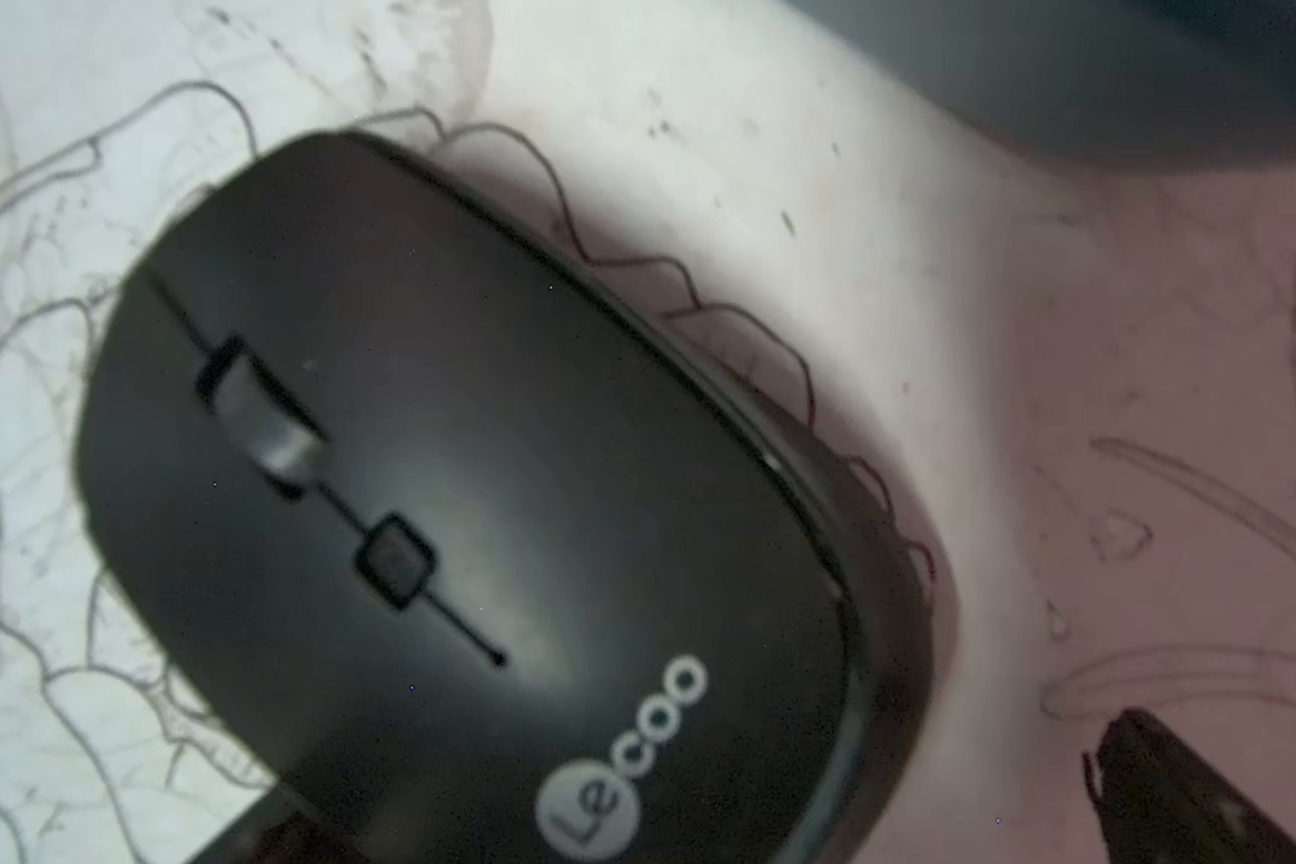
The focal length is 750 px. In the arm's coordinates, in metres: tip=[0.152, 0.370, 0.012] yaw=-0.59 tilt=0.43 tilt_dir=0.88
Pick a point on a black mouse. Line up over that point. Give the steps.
Black mouse: pixel (530, 589)
Spot straight below the gripper: (749, 764)
Offset right in the picture: about -0.021 m
Offset up in the picture: about 0.030 m
Picture right, in the arm's axes = (cos(yaw), sin(yaw)) = (cos(-0.59), sin(-0.59)) = (0.831, -0.556)
Picture up, in the arm's axes = (-sin(yaw), cos(yaw)) = (0.556, 0.831)
Move = offset right * picture right + offset up * picture up = -0.021 * (0.831, -0.556) + 0.030 * (0.556, 0.831) = (-0.001, 0.037) m
New position = tip + move = (0.152, 0.370) + (-0.001, 0.037) = (0.151, 0.407) m
Length of the move = sqrt((-0.001)^2 + 0.037^2) = 0.037 m
Lined up to begin with (within 0.02 m)? 0.037 >= 0.02, so no
